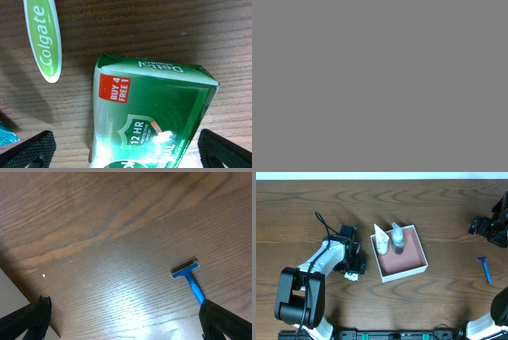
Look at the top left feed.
1. what depth is the green-and-white soap box at (x=152, y=121) at
[1] 68 millimetres
[2] 35 millimetres
[1] 68 millimetres
2. Does reaching the green-and-white soap box at (x=152, y=121) mean moving the hand left or right?
[1] right
[2] left
[1] right
3. What vertical jog, in the gripper's frame, puts the fingertips in line with the green-and-white soap box at (x=152, y=121)?
[1] 27 millimetres up
[2] 27 millimetres down
[1] 27 millimetres up
